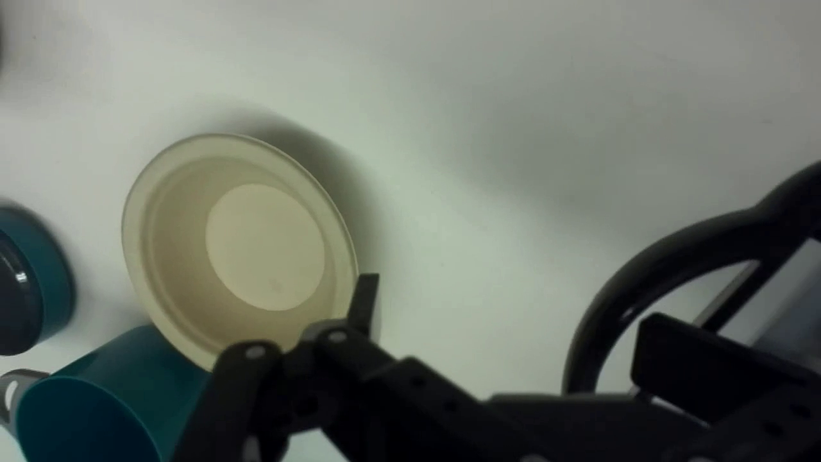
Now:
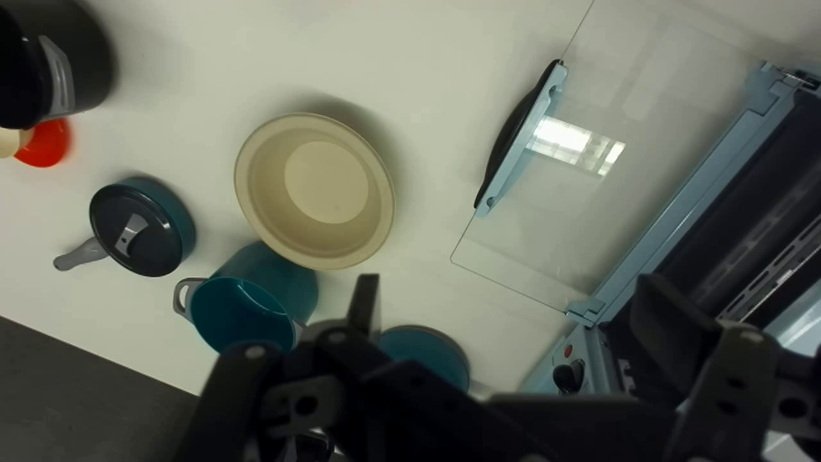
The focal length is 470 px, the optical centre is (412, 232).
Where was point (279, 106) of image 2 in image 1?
[211, 128]
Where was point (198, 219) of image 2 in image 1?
[80, 276]
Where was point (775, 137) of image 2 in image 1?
out of view
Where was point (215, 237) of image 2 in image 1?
[102, 306]
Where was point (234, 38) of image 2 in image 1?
[160, 24]
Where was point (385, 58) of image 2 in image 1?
[372, 72]
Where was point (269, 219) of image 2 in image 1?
[168, 290]
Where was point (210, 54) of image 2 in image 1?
[126, 44]
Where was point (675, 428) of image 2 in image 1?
on the gripper
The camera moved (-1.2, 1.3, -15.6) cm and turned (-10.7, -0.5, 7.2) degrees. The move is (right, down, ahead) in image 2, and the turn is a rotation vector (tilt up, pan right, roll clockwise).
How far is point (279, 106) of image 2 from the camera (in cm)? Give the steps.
Same point in image 1: (211, 128)
Lens distortion: small
With the camera's turn undone = (211, 128) rotated by (10.7, 0.5, -7.2) degrees = (187, 60)
Shift in x = 187 − 279 = -92 px
Pixels from centre = 187 − 412 = -225 px
Depth = (focal length × move right − pixels from centre × move ahead) / shift = (470 × (-1.2) − (-225) × (-15.6)) / (-92) = (-564 − 3510) / (-92) = -4074 / (-92) = 44.3 cm
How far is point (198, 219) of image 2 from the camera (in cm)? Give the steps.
Same point in image 1: (80, 276)
Lens distortion: small
With the camera's turn undone = (80, 276) rotated by (10.7, 0.5, -7.2) degrees = (91, 229)
Shift in x = 91 − 198 = -107 px
Pixels from centre = 91 − 412 = -321 px
Depth = (focal length × move right − pixels from centre × move ahead) / shift = (470 × (-1.2) − (-321) × (-15.6)) / (-107) = (-564 − 5007.6) / (-107) = -5571.6 / (-107) = 52.1 cm
